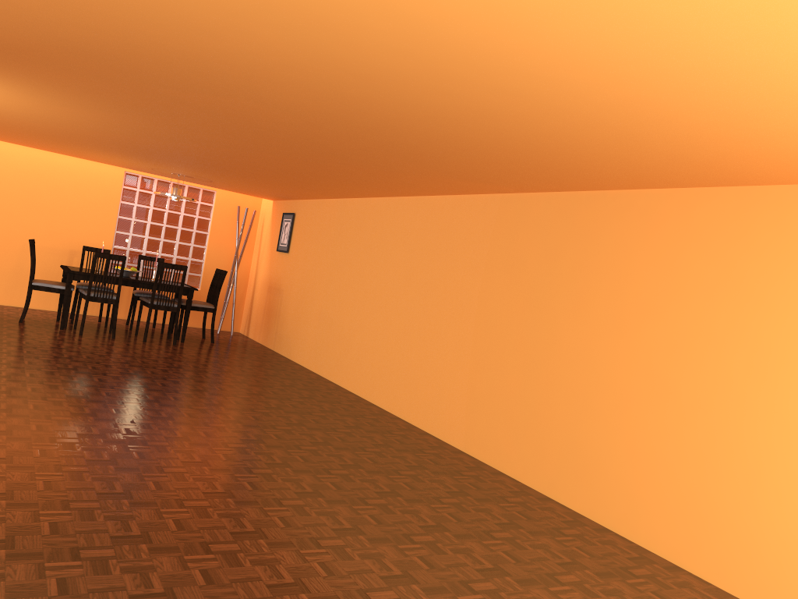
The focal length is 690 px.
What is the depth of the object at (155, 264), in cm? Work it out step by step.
Edges: (157, 250), (152, 279)
Physical size ~ 30.8 cm
Size in the image = sqrt((157 - 152)**2 + (279 - 250)**2) = 29 px
Depth = focal length * physical size / size in the image = 690 * 30.8 / 29 = 732.8 cm
